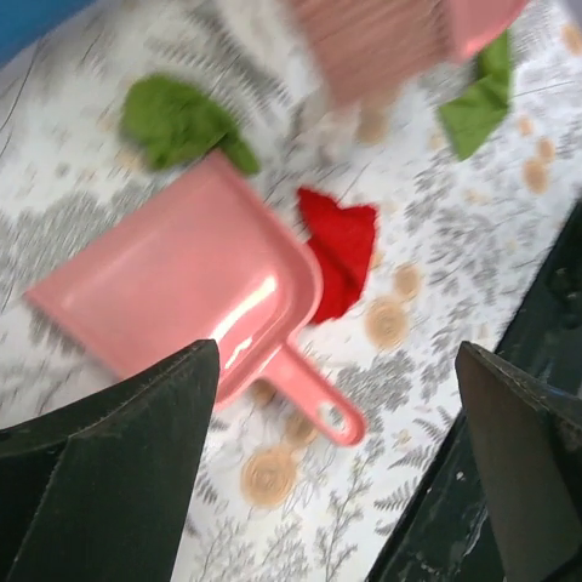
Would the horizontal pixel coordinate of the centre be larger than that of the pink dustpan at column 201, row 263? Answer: Yes
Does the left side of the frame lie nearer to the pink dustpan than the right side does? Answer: Yes
